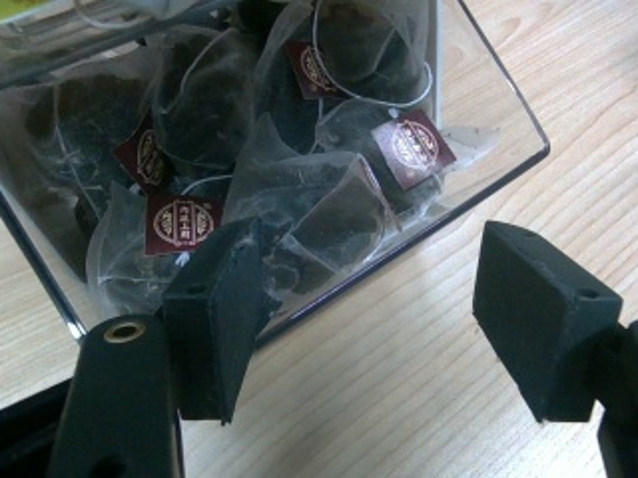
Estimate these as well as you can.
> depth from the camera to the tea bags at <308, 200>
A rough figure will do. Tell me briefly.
Depth: 116 mm.
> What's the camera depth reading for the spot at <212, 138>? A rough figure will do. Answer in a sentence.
The camera is 121 mm from the spot at <212, 138>.
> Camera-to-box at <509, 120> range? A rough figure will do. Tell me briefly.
243 mm.
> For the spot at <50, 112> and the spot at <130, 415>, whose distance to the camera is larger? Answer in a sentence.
The spot at <50, 112> lies farther out.
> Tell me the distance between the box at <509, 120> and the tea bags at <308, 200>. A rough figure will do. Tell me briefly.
Somewhere around 178 mm.
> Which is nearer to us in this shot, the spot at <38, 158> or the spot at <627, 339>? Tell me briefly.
Closer: the spot at <627, 339>
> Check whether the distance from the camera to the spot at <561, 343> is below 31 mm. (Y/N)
N
